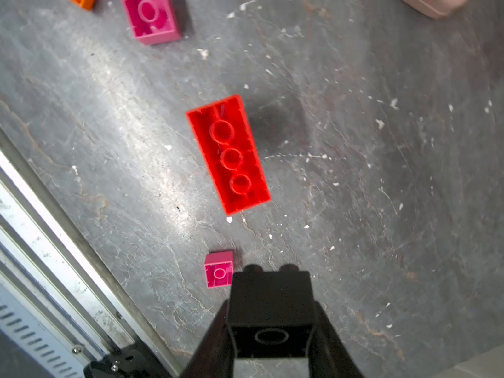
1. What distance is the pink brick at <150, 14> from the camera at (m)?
Approximately 0.164 m.
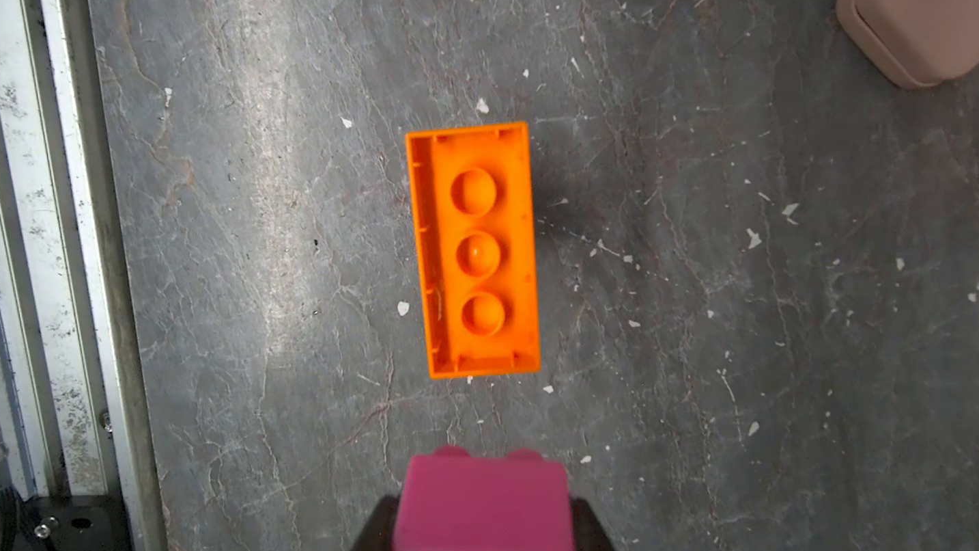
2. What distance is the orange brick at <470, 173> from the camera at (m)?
Approximately 0.122 m.
